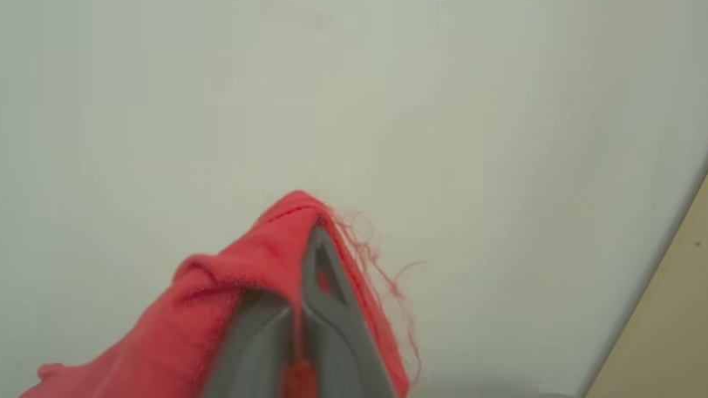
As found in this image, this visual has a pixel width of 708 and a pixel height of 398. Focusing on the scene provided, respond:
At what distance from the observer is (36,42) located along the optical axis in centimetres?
44.3

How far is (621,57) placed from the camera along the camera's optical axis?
2.313ft

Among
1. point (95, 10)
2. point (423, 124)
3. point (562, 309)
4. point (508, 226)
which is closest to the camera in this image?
point (95, 10)

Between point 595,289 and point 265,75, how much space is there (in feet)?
2.486

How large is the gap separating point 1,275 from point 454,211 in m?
0.655

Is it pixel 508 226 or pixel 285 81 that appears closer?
pixel 285 81

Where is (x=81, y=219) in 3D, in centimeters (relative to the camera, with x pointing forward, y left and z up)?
(51.0, 35.1, -2.6)

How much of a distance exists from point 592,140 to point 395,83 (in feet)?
1.226

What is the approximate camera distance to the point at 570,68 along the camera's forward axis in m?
0.679

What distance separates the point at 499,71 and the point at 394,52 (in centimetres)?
16.6

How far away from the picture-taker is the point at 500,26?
0.621 meters

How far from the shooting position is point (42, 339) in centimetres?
53.0

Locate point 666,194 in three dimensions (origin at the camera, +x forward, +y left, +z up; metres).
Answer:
(0.806, -0.568, 0.007)

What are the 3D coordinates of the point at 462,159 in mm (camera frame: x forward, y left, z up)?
(674, -165, 60)

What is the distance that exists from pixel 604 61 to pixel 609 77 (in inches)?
1.17

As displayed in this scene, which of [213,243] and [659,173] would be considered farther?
[659,173]

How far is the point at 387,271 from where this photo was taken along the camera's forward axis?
0.685 meters

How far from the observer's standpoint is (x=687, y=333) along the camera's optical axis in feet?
2.417

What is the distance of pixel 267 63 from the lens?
53.9 cm

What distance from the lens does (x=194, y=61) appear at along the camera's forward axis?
509mm

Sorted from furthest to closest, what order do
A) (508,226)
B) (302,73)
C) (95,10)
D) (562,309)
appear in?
(562,309)
(508,226)
(302,73)
(95,10)

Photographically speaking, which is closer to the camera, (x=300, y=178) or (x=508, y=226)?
(x=300, y=178)

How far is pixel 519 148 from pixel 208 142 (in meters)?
0.475
